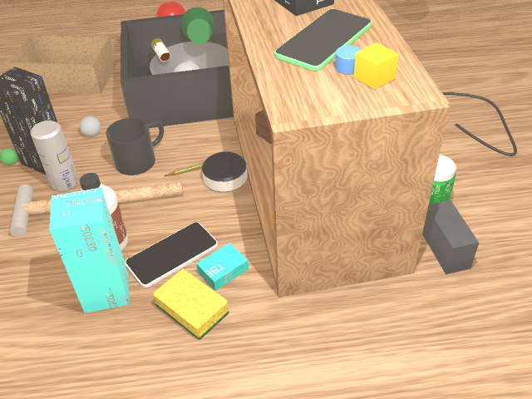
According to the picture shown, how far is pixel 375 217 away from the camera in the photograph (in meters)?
0.859

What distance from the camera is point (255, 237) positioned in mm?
1042

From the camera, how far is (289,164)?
75.8 centimetres

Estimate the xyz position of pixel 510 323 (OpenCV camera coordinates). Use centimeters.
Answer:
(36.8, 18.7, 89.8)

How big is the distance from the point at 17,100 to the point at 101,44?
0.421 m

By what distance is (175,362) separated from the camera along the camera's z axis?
2.856 feet

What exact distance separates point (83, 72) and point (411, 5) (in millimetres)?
896

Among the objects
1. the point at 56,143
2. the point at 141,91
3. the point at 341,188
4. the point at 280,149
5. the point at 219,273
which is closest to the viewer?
the point at 280,149

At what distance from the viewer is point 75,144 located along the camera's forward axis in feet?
4.095

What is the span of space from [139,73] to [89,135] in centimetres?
25.7

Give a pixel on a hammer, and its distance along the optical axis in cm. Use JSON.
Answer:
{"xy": [43, 206], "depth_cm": 108.5}

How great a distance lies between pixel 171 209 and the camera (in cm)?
109.8

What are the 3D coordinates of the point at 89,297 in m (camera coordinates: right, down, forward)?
(-0.270, 0.150, 0.914)

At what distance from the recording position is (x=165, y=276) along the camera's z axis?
0.982 meters

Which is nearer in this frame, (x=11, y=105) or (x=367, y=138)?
(x=367, y=138)

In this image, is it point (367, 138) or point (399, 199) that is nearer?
point (367, 138)

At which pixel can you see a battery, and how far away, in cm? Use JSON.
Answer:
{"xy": [160, 49], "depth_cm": 132.6}

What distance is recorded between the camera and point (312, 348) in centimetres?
87.9

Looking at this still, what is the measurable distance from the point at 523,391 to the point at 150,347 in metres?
0.531
